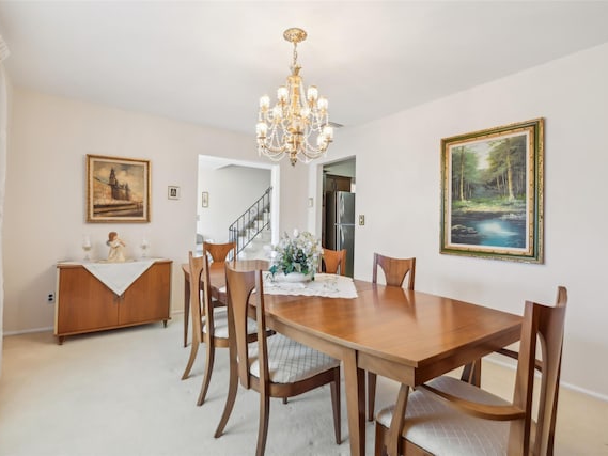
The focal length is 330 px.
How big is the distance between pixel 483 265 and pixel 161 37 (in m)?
3.18

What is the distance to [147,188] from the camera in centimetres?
392

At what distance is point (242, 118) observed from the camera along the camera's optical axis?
13.1ft

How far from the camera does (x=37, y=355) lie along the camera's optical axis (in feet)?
9.28

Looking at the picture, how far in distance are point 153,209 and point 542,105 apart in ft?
13.1

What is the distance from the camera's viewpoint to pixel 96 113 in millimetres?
3607

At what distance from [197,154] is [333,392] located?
347cm

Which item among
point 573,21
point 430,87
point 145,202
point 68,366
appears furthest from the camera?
point 145,202

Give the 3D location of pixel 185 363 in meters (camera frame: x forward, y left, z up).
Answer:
(2.76, 0.99, -1.13)

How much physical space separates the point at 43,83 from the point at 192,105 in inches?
53.0

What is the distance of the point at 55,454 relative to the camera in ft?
5.40

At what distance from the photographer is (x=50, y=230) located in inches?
134

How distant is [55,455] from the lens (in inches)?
64.5

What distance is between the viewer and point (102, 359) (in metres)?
2.79

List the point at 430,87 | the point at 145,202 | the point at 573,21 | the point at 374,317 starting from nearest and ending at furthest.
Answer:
the point at 374,317 < the point at 573,21 < the point at 430,87 < the point at 145,202

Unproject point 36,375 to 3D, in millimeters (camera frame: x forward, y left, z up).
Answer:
(2461, 2009, -1109)

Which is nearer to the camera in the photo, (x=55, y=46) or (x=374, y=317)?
(x=374, y=317)

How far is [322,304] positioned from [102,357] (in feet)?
7.22

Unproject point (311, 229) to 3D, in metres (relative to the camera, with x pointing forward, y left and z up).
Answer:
(5.16, -0.11, -0.02)

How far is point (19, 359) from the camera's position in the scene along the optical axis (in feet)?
8.94

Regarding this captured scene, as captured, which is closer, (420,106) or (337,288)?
(337,288)

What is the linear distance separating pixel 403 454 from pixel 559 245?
2.19m

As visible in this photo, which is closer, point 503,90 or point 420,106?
point 503,90
